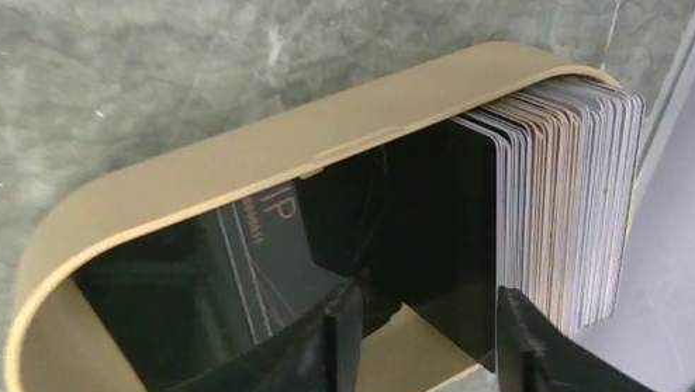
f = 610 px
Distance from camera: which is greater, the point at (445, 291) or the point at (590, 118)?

The point at (445, 291)

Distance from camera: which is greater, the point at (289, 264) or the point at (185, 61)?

The point at (289, 264)

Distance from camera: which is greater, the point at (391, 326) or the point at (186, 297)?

The point at (391, 326)

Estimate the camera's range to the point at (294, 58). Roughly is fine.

19cm

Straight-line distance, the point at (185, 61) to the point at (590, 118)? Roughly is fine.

11cm

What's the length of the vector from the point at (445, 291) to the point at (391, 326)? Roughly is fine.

4cm

